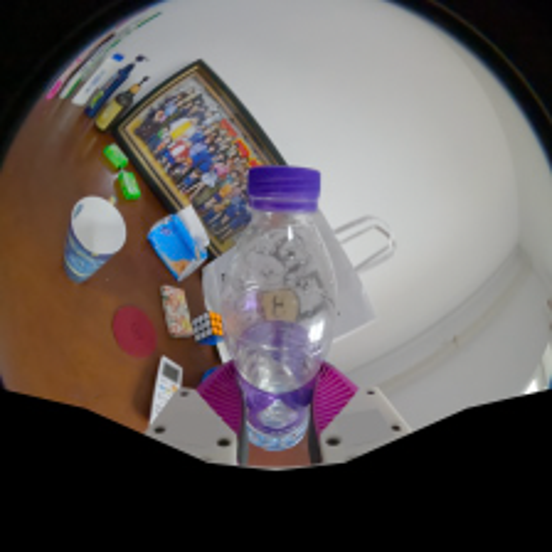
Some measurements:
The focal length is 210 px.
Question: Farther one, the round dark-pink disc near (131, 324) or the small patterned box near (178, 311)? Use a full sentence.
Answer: Comparing how far the round dark-pink disc near (131, 324) and the small patterned box near (178, 311) are from the camera, the farther is the small patterned box.

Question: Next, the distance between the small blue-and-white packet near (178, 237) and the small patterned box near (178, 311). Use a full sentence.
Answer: The small patterned box near (178, 311) lies at a distance from the small blue-and-white packet near (178, 237) of about 0.165 m.

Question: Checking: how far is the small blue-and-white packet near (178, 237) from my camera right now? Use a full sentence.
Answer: The small blue-and-white packet near (178, 237) appears at a camera distance of 0.440 m.

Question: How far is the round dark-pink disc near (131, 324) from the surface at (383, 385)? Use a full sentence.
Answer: Taking depth into account, the round dark-pink disc near (131, 324) and the surface at (383, 385) are 1.186 m apart.

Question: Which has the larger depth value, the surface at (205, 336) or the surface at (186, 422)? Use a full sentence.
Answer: Of the pair the surface at (205, 336) and the surface at (186, 422), the one farther out is the surface at (205, 336).

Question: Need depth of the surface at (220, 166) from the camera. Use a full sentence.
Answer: Along the camera's viewing axis, the surface at (220, 166) is 0.520 m out.

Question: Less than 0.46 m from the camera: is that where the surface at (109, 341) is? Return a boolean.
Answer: True

